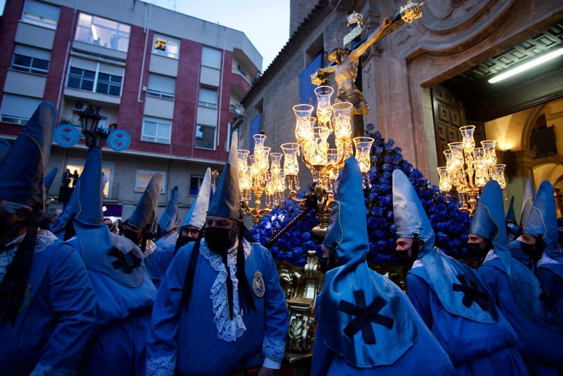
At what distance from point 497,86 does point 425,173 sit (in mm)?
3819

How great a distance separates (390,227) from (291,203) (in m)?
1.84

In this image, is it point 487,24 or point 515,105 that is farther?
point 515,105

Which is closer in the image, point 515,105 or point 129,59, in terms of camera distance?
point 515,105

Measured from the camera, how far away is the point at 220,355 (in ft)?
6.38

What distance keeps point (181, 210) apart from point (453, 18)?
18.6 meters

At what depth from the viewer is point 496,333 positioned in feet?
6.31

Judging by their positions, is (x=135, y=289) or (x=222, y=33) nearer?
(x=135, y=289)

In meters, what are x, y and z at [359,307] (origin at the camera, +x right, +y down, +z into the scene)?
(0.40, 0.60, 1.55)

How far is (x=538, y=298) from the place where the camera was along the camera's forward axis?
8.23ft

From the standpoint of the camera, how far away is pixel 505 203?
28.3ft

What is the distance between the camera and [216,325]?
6.52 ft

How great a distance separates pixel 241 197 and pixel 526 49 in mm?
6814

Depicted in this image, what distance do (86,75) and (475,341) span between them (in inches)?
961

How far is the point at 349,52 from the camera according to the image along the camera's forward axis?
16.7 feet

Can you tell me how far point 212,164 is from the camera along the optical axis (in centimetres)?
2233

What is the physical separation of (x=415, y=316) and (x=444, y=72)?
21.3 feet

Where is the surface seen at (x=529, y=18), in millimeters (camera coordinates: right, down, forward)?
(4257, -2898, 5130)

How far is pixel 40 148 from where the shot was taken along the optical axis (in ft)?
6.60

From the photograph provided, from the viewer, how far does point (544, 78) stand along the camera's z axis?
7573 millimetres

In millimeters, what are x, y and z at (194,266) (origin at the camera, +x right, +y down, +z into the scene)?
(-609, 550, 2125)

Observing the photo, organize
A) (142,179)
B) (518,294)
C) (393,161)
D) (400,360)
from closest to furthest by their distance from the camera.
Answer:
(400,360) → (518,294) → (393,161) → (142,179)

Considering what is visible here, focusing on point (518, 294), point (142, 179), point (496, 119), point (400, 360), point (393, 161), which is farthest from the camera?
point (142, 179)
